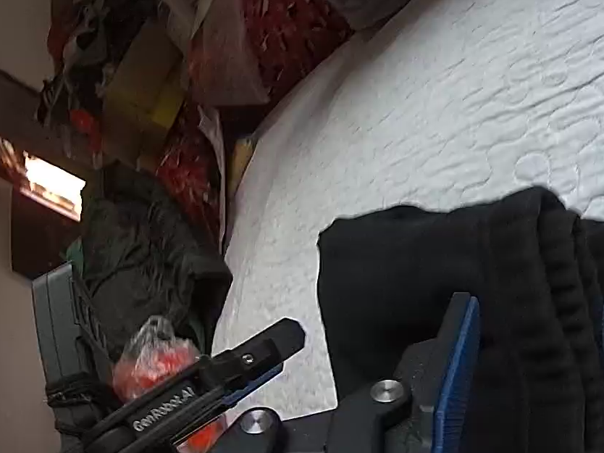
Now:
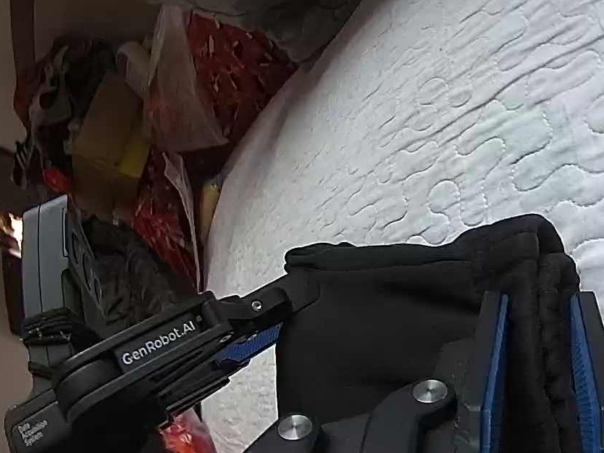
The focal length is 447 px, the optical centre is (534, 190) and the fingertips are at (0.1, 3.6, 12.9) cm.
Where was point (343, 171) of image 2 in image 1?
[420, 135]
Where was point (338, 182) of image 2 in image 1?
[413, 145]
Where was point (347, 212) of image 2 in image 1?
[422, 174]
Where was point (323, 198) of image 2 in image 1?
[392, 159]
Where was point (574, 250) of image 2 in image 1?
out of view
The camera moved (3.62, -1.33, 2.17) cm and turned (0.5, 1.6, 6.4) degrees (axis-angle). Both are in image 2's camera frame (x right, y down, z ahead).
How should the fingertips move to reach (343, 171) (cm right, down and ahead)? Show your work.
Match in image 1: (420, 135)
Lens distortion: too large to triangulate
Depth by eye ≈ 29.3 cm
Right of the camera ≈ -13.4 cm
Down from the camera ≈ -1.3 cm
Offset = (right, down, depth) − fingertips = (-13.4, -1.3, 29.3) − (0.1, 3.6, 12.9) = (-13.5, -4.9, 16.4) cm
Between the fingers? no
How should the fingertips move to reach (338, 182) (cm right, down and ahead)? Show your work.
Match in image 1: (413, 145)
Lens distortion: too large to triangulate
Depth by eye ≈ 29.3 cm
Right of the camera ≈ -13.8 cm
Down from the camera ≈ -0.6 cm
Offset = (right, down, depth) − fingertips = (-13.8, -0.6, 29.3) − (0.1, 3.6, 12.9) = (-13.9, -4.2, 16.4) cm
Between the fingers? no
